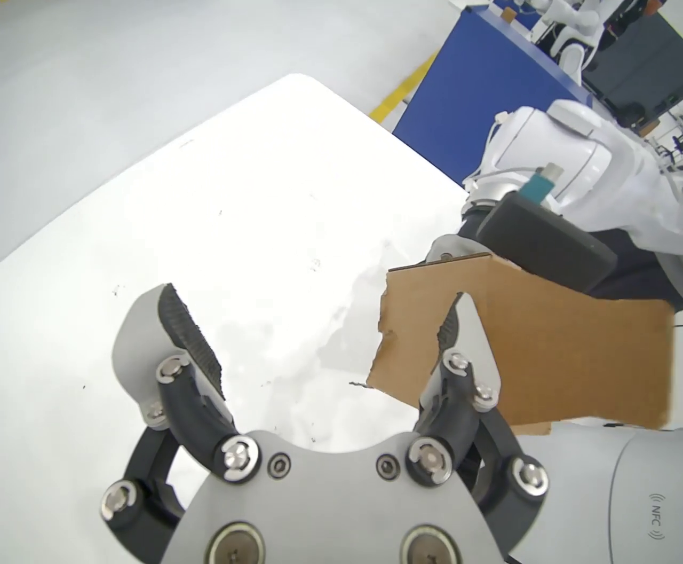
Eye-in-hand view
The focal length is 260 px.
Question: From where the camera stands, is the blue cabinet at (470, 92) or point (325, 271) closer? Answer in a sentence.
Answer: It's point (325, 271).

Question: Depth estimate for point (103, 155), please. Tell me briefly.
Answer: Around 1.05 m.

Question: what depth is point (529, 23) at
Answer in a sentence.
Answer: Point (529, 23) sits about 1.73 m away.

Question: farther from camera: point (547, 28) or point (69, 250)? Answer in a sentence.
Answer: Point (547, 28) is farther.

Question: depth of point (450, 192)
Tell me briefly.
Answer: 0.59 m from the camera.

Question: What is the true 3D distance from the blue cabinet at (470, 92) to point (558, 245)? Tell me briefly.
Answer: Around 1.31 m.

